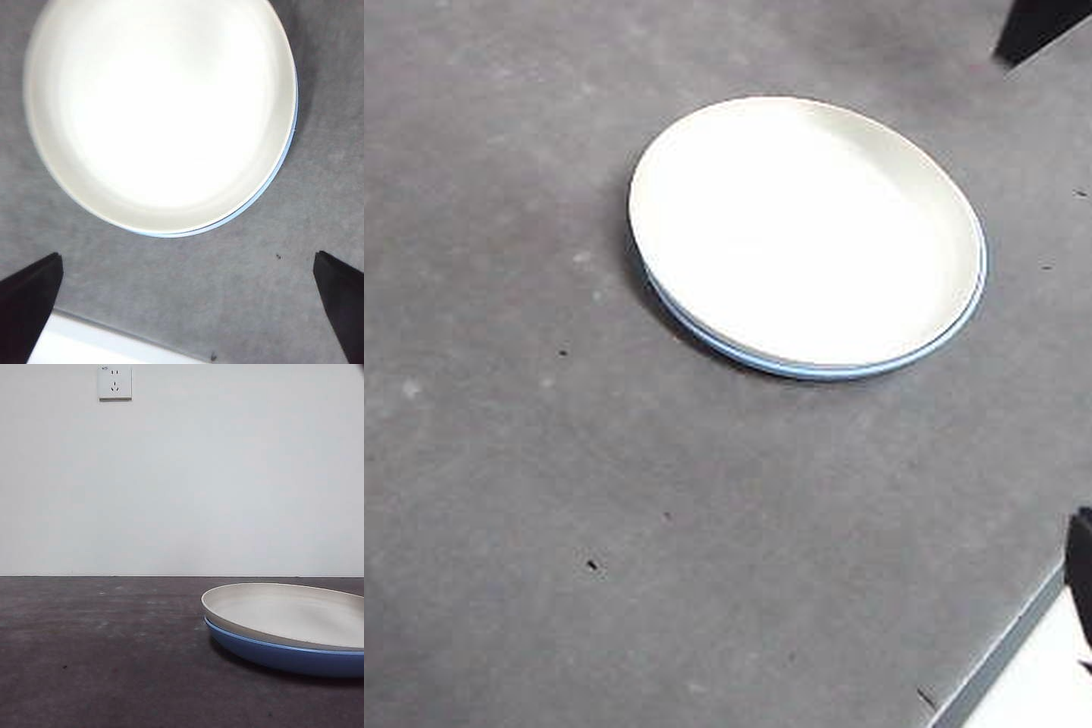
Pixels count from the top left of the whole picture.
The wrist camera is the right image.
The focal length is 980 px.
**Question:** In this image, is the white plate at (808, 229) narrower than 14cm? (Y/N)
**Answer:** N

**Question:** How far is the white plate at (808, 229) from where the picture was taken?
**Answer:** The white plate at (808, 229) is at a depth of 0.578m.

